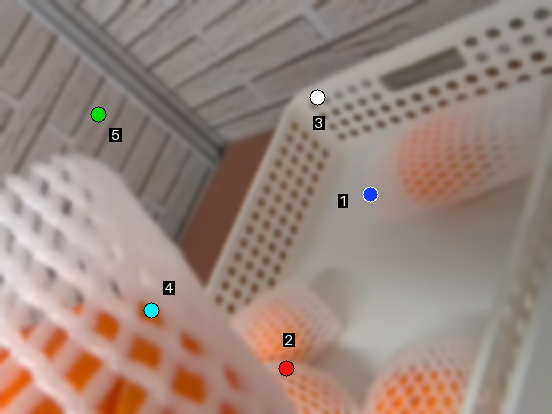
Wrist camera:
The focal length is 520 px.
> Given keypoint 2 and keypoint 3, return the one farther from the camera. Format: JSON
{"estimate": "keypoint 3"}
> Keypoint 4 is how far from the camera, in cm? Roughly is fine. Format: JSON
{"estimate_cm": 8}
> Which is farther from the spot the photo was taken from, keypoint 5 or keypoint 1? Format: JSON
{"estimate": "keypoint 5"}
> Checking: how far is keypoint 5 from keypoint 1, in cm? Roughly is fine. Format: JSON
{"estimate_cm": 43}
